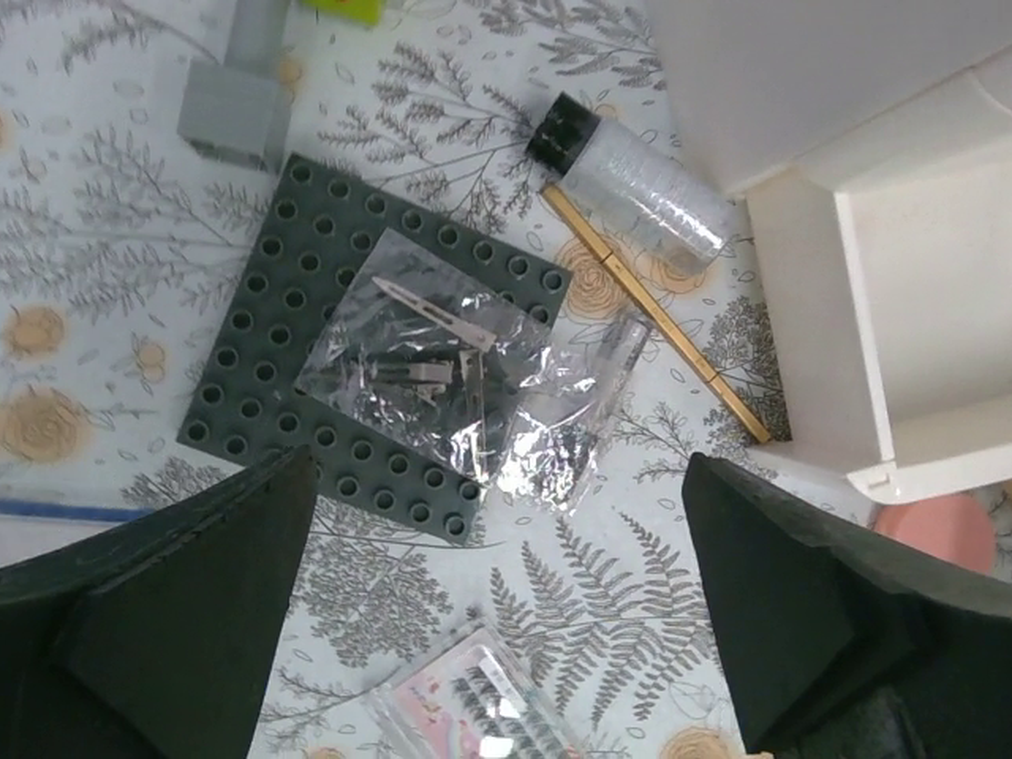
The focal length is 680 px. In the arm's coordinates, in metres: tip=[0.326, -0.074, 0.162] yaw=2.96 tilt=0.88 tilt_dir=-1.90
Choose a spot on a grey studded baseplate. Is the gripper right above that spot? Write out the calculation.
Grey studded baseplate: pixel (250, 418)
Where the gripper would land: (448, 431)
Error right in the image ≈ -0.079 m
Error up in the image ≈ 0.005 m
Image right, in the arm's axes = (cos(yaw), sin(yaw)) = (cos(2.96), sin(2.96)) = (-0.984, 0.181)
Image up, in the arm's axes = (-sin(yaw), cos(yaw)) = (-0.181, -0.984)
Move = error right · image right + error up · image up = -0.079 · (-0.984, 0.181) + 0.005 · (-0.181, -0.984) = (0.077, -0.019) m
Target = tip + move = (0.326, -0.074) + (0.077, -0.019) = (0.403, -0.093) m
Distance to move = √(0.077² + (-0.019)²) = 0.079 m
Lined up (within 0.02 m)? 0.079 ≥ 0.02, so no
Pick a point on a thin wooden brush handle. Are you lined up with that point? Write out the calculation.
Thin wooden brush handle: pixel (552, 193)
Where the gripper would land: (448, 431)
Error right in the image ≈ 0.046 m
Error up in the image ≈ 0.102 m
Image right, in the arm's axes = (cos(yaw), sin(yaw)) = (cos(2.96), sin(2.96)) = (-0.984, 0.181)
Image up, in the arm's axes = (-sin(yaw), cos(yaw)) = (-0.181, -0.984)
Move = error right · image right + error up · image up = 0.046 · (-0.984, 0.181) + 0.102 · (-0.181, -0.984) = (-0.064, -0.092) m
Target = tip + move = (0.326, -0.074) + (-0.064, -0.092) = (0.262, -0.166) m
Distance to move = √((-0.064)² + (-0.092)²) = 0.112 m
Lined up (within 0.02 m)? 0.112 ≥ 0.02, so no
